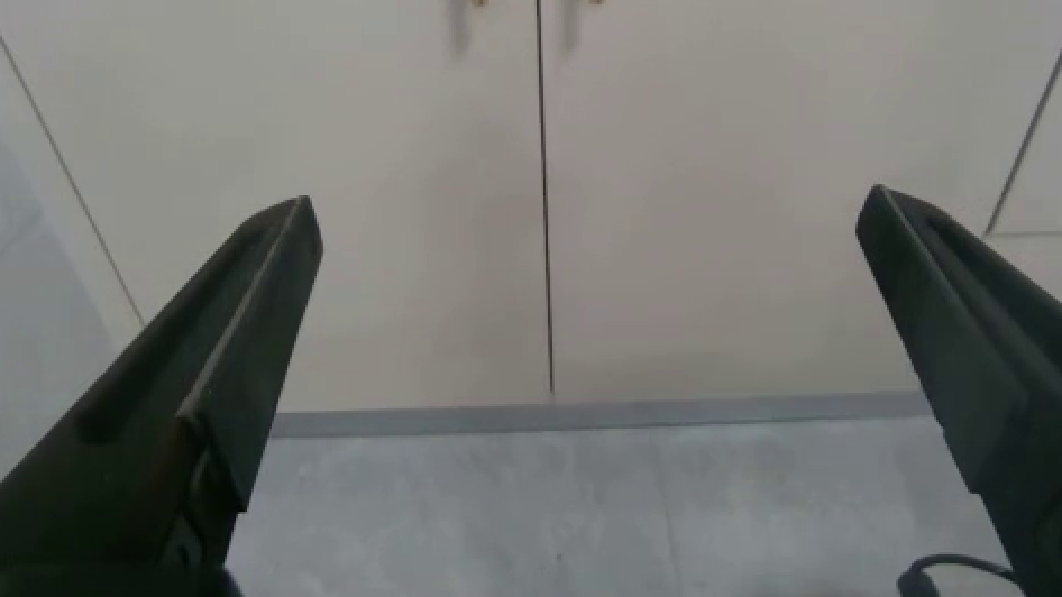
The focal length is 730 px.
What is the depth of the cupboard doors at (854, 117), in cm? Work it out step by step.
True size ≈ 40.0 cm
Opposite edges: (546, 117), (1031, 117)
Size in pixels = 1031 - 546 = 485 px
Distance from the camera = focal length * true size / size in pixels = 730 * 40.0 / 485 = 60.2 cm
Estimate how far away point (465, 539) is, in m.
0.801
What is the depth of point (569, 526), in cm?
80.9
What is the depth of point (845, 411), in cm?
89.9
